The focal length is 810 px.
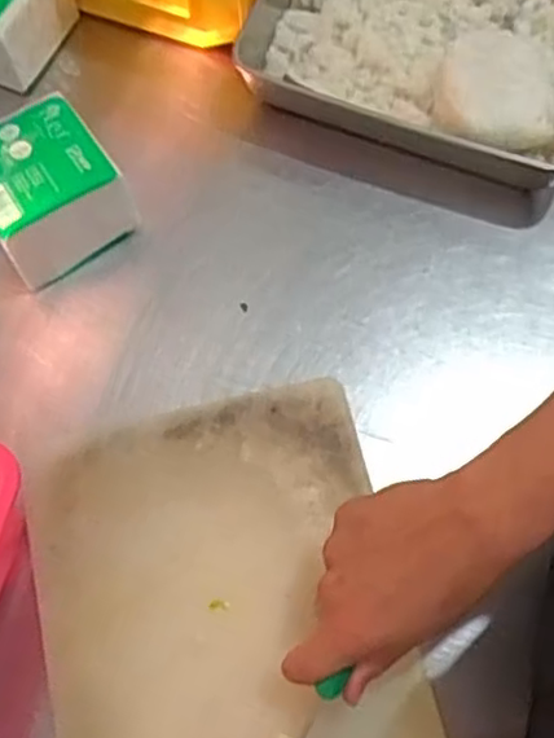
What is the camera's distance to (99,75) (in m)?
0.703

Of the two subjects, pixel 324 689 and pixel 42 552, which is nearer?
pixel 324 689

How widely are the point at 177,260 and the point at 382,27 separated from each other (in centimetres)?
26.4

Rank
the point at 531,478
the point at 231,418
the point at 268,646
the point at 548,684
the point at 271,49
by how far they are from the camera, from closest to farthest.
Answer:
the point at 531,478 → the point at 548,684 → the point at 268,646 → the point at 231,418 → the point at 271,49

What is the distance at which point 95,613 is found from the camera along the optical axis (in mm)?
504

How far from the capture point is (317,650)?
0.453m

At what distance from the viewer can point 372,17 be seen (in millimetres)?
688

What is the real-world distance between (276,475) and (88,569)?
5.36 inches

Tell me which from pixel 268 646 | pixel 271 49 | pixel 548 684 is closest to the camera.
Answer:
pixel 548 684

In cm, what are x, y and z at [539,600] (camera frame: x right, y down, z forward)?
(15.8, 14.0, 49.3)

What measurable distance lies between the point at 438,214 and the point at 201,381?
0.229 m

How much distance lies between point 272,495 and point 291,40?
0.385 meters

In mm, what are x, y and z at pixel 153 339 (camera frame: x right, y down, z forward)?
(-91, -21, 597)

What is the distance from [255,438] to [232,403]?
0.030 metres

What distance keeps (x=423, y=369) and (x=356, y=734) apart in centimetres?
25.4

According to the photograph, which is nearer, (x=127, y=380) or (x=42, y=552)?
(x=42, y=552)

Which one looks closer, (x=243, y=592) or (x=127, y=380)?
(x=243, y=592)

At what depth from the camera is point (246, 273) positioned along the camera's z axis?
0.622 m

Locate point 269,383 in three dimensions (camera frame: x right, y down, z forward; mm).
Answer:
(-5, 11, 591)

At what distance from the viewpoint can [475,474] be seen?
1.399 ft

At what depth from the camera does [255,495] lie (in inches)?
21.10

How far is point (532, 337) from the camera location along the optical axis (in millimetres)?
599

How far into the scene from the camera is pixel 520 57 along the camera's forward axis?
25.57 inches
